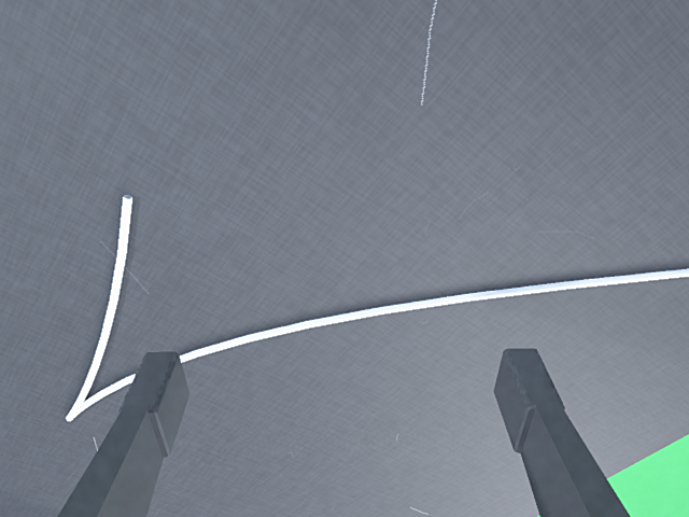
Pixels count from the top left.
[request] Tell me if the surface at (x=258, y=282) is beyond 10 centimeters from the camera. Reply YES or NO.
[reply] YES.
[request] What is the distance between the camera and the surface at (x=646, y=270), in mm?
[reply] The depth is 218 millimeters.
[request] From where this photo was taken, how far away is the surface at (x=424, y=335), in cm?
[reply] Looks like 23.8 centimeters.
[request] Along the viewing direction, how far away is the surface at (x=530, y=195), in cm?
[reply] Looks like 19.6 centimeters.
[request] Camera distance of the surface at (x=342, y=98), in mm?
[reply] Around 173 millimeters.
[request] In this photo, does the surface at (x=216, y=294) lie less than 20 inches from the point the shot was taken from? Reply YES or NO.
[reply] YES.
